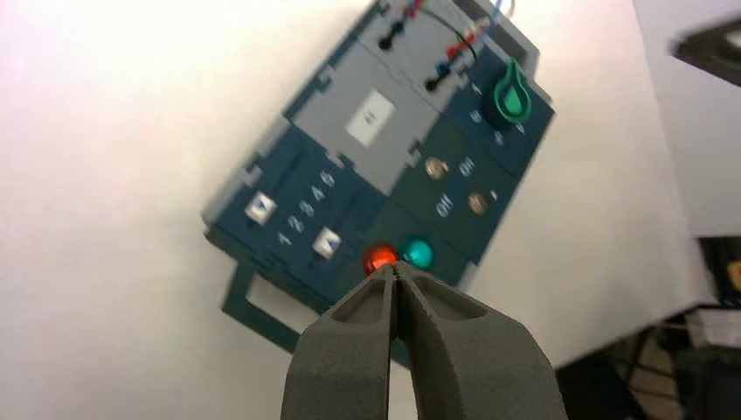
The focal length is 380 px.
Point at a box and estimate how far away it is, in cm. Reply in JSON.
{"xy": [289, 201], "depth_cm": 29.5}
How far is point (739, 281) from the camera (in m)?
0.576
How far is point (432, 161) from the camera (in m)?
0.345
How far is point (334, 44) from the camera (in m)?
0.401
